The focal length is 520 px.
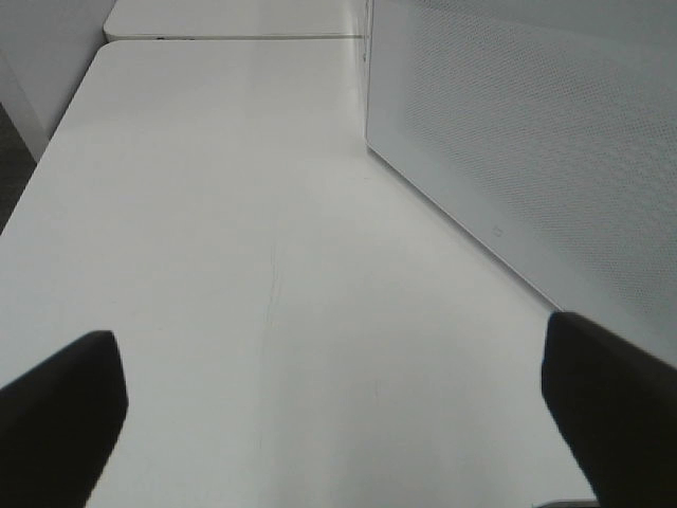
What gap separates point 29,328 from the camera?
1.356 ft

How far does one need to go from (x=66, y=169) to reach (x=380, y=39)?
342mm

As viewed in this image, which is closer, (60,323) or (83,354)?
(83,354)

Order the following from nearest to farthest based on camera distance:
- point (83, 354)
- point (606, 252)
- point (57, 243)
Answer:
point (83, 354), point (606, 252), point (57, 243)

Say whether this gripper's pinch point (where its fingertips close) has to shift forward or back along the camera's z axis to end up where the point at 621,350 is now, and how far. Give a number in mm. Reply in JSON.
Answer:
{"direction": "back", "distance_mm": 22}

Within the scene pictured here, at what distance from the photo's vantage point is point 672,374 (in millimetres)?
90

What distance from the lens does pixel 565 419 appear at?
0.373ft

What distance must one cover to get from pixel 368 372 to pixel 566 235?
17.3 centimetres

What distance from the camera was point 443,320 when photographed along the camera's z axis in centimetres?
41.7

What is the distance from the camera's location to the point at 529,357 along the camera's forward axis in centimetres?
39.5

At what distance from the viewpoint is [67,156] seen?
0.553m

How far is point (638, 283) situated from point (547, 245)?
0.070 metres

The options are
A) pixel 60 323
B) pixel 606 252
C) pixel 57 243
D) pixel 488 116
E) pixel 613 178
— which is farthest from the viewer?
pixel 57 243

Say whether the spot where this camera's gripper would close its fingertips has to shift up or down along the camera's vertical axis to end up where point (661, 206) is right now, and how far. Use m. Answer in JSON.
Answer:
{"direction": "up", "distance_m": 0.046}

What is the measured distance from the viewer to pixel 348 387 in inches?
14.94

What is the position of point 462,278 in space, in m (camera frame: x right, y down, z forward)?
(0.107, 0.041, 0.444)

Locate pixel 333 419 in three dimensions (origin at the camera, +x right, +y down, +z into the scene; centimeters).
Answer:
(-0.2, 13.1, 36.4)

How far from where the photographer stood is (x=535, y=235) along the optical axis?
15.84 inches

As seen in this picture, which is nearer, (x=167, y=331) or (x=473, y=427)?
(x=473, y=427)

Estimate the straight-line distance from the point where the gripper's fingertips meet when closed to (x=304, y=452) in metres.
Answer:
0.257

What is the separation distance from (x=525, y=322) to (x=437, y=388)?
94 mm

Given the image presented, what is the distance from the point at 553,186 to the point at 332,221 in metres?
0.199

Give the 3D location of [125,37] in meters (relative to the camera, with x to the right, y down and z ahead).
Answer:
(-0.287, -0.263, 0.716)

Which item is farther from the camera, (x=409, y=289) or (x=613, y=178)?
(x=409, y=289)

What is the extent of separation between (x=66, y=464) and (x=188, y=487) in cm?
27.1

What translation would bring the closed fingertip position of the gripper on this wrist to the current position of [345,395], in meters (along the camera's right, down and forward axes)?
(0.006, 0.086, 0.255)

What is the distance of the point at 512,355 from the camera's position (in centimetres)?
39.7
